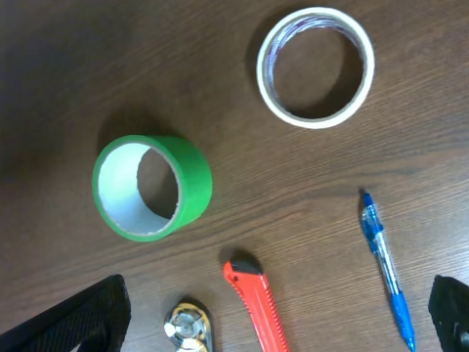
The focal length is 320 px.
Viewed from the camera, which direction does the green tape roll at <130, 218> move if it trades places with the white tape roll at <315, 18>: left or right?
right
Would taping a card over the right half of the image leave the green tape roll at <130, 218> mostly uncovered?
yes
